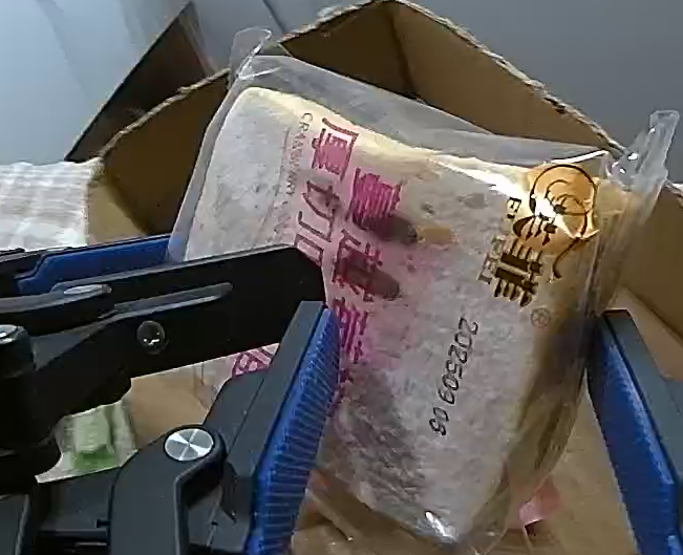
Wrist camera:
Prompt: Can you tell how far the surface at column 119, row 170 is from the camera? No need to be exact.
Response: Roughly 280 millimetres.

Prompt: Distance from the surface at column 174, row 397 to the surface at column 349, row 254? No need to be exact.
Response: About 152 millimetres apart.

Prompt: Could you estimate how far the surface at column 174, row 397 is from the camera? No need to be exact.
Response: That's 254 millimetres.

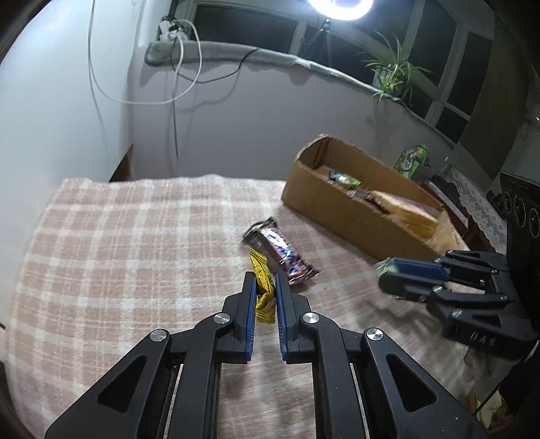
Prompt: Can you tell how far the surface at column 185, row 76 is from the camera? No need to be exact.
Response: Roughly 429 millimetres.

Prompt: Distance from the surface at column 255, row 163 to the surface at column 128, row 243? No need to be exact.
Response: About 583 millimetres apart.

Prompt: Could you estimate how far the surface at column 128, row 243 is from the camera? No need to be exact.
Response: That's 165 millimetres.

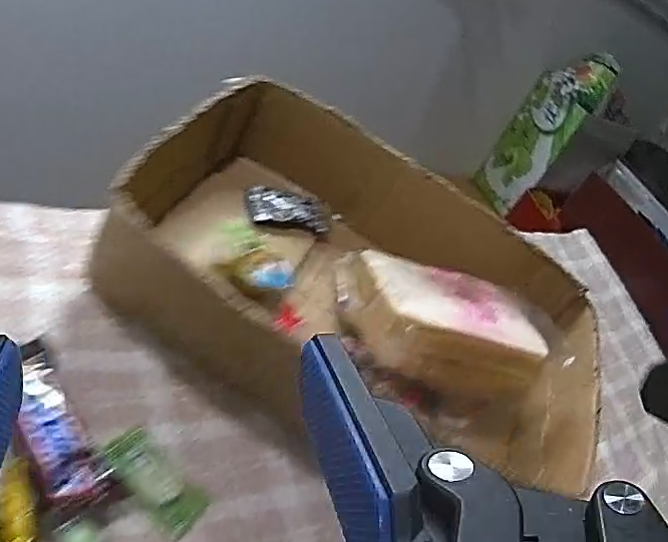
Prompt: Can you tell how far the surface at column 515, row 104 is from the camera? No need to be exact.
Response: Roughly 974 millimetres.

Prompt: Distance from the surface at column 144, row 397 to the surface at column 515, row 104? No need to be exact.
Response: About 878 millimetres apart.

Prompt: Could you estimate how far the surface at column 370, row 541 is from the camera? No need to be exact.
Response: That's 79 millimetres.

